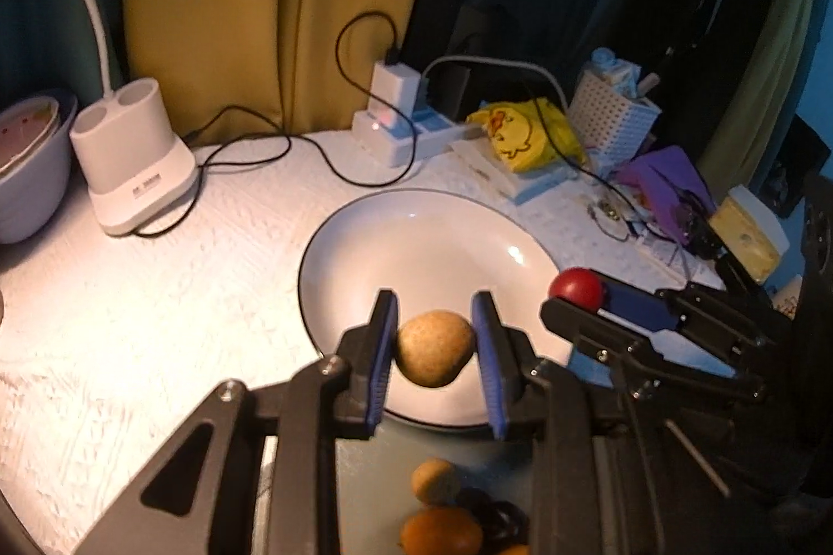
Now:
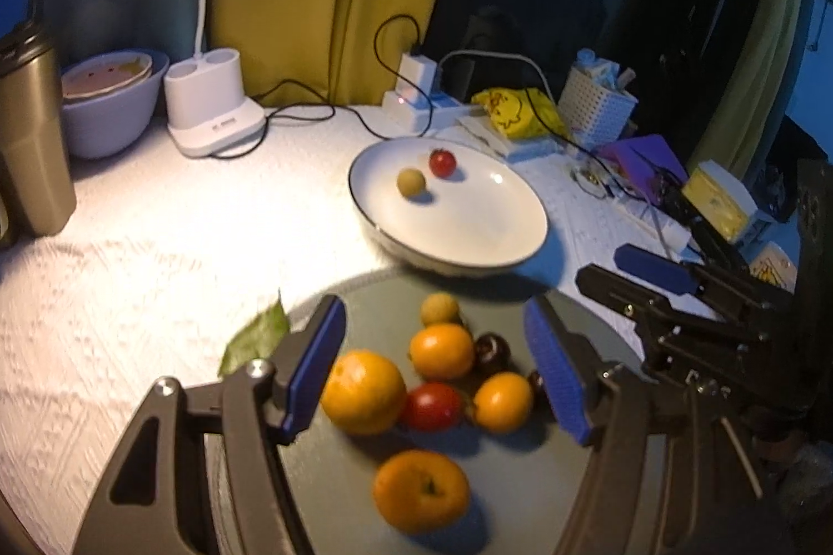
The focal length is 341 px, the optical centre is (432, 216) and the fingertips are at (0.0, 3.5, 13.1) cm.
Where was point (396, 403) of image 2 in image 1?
out of view
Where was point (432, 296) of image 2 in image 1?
[424, 464]
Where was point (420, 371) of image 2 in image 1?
out of view
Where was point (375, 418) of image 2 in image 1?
out of view
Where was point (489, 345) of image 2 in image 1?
[501, 523]
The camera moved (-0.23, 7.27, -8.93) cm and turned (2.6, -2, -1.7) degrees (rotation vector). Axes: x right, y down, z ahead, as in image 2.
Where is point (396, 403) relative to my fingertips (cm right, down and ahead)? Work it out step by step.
Same point in image 1: out of view, so can't triangulate
Estimated depth ≈ 14.1 cm
Right of the camera ≈ -1.7 cm
Down from the camera ≈ 8.7 cm
From the fingertips = (right, down, depth) - fingertips = (-1.7, 8.7, 14.1) - (0.0, 3.5, 13.1) = (-1.7, 5.2, 1.0) cm
Between the fingers? no
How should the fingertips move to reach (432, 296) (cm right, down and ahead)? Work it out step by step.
Same point in image 1: (424, 464)
Lens distortion: too large to triangulate
Estimated depth ≈ 20.9 cm
Right of the camera = (x - centre x) * depth / focal length = (432 - 432) * 20.9 / 341 = 0.0 cm
Down from the camera = (y - centre y) * depth / focal length = (296 - 216) * 20.9 / 341 = 4.9 cm
From the fingertips = (right, down, depth) - fingertips = (0.0, 4.9, 20.9) - (0.0, 3.5, 13.1) = (0.0, 1.4, 7.8) cm
Between the fingers? no
